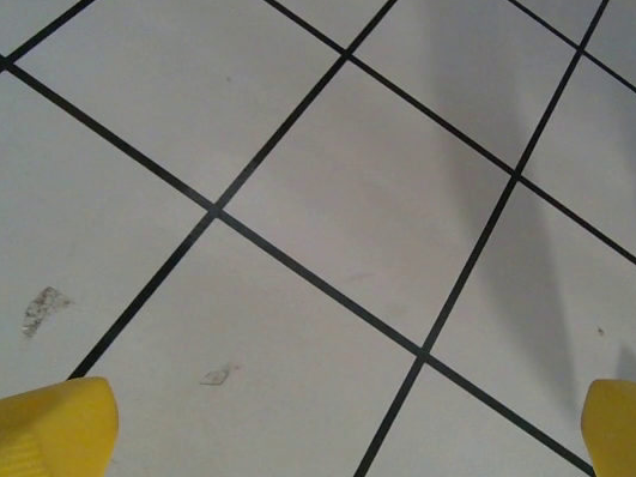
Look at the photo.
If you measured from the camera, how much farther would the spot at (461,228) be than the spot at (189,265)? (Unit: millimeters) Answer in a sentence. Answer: My estimate is 29 millimetres.
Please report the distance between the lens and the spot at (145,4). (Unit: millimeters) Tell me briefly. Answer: Around 209 millimetres.
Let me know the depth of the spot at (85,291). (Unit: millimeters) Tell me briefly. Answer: 169 millimetres from the camera.
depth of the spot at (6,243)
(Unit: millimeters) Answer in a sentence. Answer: I'd estimate 169 millimetres.
